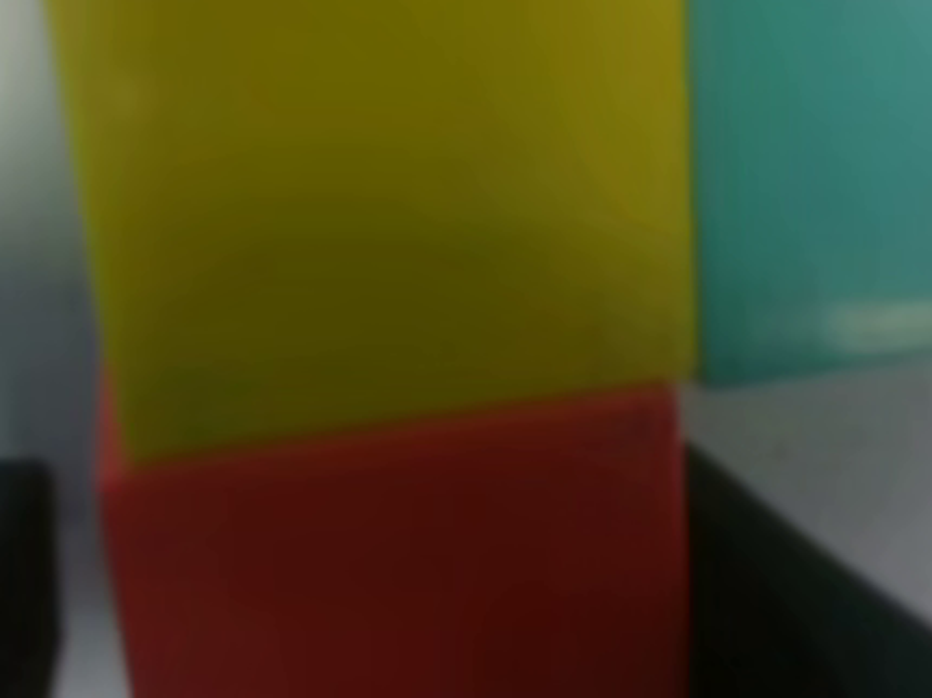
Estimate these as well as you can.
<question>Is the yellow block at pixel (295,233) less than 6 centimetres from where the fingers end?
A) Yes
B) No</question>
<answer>A)</answer>
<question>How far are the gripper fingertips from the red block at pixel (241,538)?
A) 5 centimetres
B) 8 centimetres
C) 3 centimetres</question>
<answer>C)</answer>
